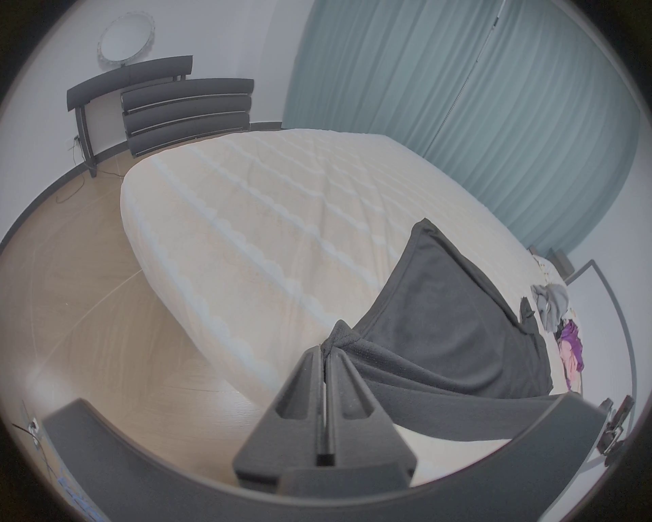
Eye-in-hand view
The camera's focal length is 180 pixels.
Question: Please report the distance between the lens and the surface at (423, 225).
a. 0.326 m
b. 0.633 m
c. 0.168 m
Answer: a

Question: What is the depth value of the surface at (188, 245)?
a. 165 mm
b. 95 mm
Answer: a

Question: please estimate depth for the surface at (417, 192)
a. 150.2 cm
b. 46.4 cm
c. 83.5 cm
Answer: b

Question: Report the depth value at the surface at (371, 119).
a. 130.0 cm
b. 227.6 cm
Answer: a

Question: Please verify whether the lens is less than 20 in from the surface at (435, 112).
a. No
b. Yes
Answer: a

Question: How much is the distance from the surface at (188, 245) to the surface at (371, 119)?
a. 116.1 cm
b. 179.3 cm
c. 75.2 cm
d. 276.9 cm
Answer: b

